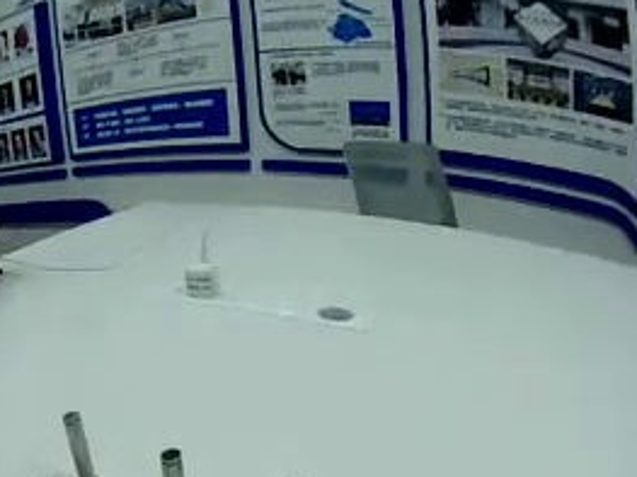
Ranking the surface at (163, 308) and the surface at (243, 345) by distance from the camera, which comes out farther?
Answer:
It would be the surface at (163, 308).
what is the distance from camera to the surface at (105, 83) minus the distance to the surface at (364, 231)
Answer:
Roughly 63.5 in farther from the camera.
Next: the surface at (507, 439) or the surface at (168, 122), which is closer to the camera?
Answer:
That's the surface at (507, 439).
How far does the camera sit from the surface at (316, 52)?
Answer:
About 88.2 in.
